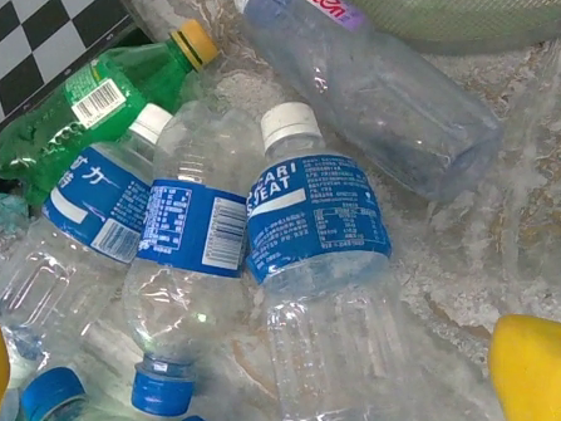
Operator: To close up the packing gap between the gripper and the green-labelled bottle at (93, 107), which direction should the green-labelled bottle at (93, 107) be pushed, as seen from the camera, left or right?
Robot: Right.
Operator: Imagine a barrier running down the left edge of the frame. Which would be nearer to it sideways, the green-labelled bottle at (93, 107) or the white cap at (285, 120)?
Robot: The green-labelled bottle.
